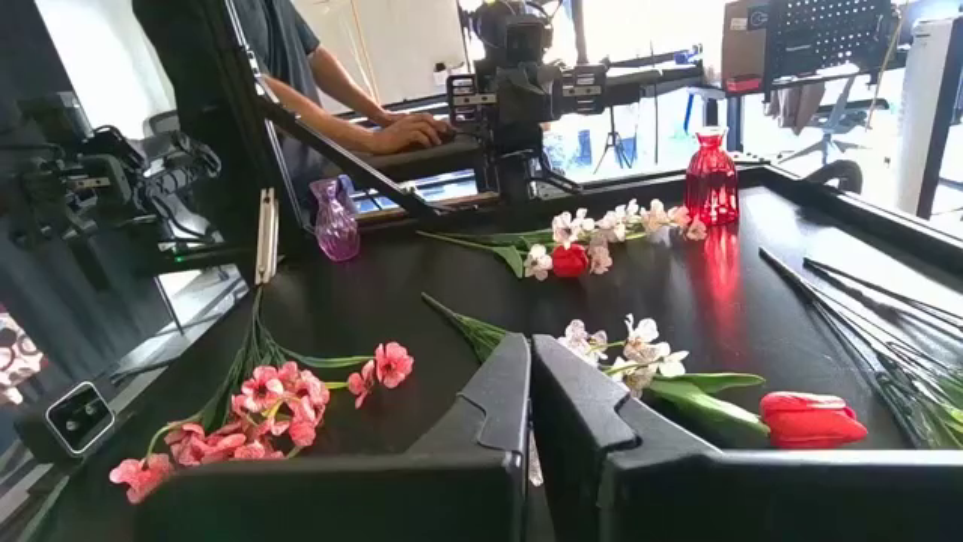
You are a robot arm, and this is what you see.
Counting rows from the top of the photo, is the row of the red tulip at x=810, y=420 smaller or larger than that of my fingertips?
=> Larger
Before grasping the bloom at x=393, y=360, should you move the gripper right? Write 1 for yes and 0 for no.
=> 0
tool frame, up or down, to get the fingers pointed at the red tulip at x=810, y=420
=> Down
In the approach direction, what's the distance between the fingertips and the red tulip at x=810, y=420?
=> 116 millimeters
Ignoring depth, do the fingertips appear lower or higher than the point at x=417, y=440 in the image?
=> Higher
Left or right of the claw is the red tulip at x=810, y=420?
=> Right
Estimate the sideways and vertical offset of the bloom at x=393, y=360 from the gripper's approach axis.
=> 87 millimeters to the left, then 143 millimeters down
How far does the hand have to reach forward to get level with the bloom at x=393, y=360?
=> 237 millimeters
